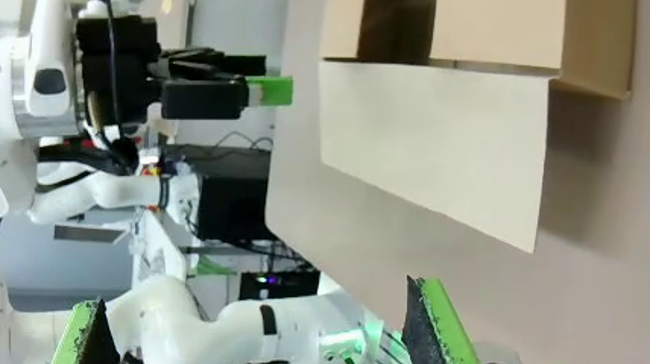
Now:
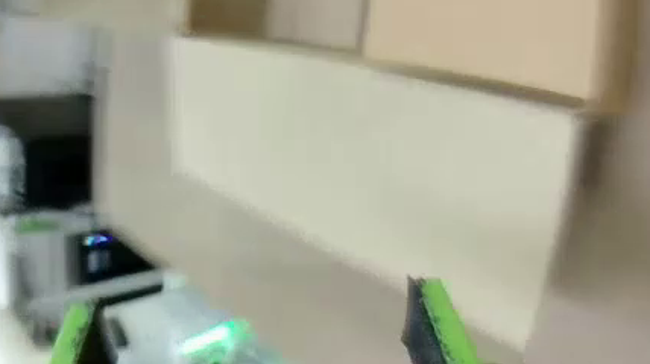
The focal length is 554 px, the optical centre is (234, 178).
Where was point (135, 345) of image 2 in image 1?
[283, 333]
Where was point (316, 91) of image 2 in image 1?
[409, 89]
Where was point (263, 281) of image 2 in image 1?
[386, 264]
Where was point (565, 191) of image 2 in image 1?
[545, 131]
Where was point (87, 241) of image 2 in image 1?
[261, 280]
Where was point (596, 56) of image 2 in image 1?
[558, 37]
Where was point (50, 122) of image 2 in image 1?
[238, 164]
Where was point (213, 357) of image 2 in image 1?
[348, 353]
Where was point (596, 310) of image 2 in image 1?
[616, 260]
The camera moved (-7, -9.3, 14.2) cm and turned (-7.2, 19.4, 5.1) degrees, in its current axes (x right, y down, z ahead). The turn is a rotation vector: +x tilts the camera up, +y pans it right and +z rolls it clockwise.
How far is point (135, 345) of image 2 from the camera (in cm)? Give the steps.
Match in image 1: (283, 333)
Lens distortion: too large to triangulate
Depth by eye ≈ 76.7 cm
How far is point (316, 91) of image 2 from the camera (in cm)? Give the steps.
Match in image 1: (409, 89)
Lens distortion: too large to triangulate
Depth by eye ≈ 34.4 cm
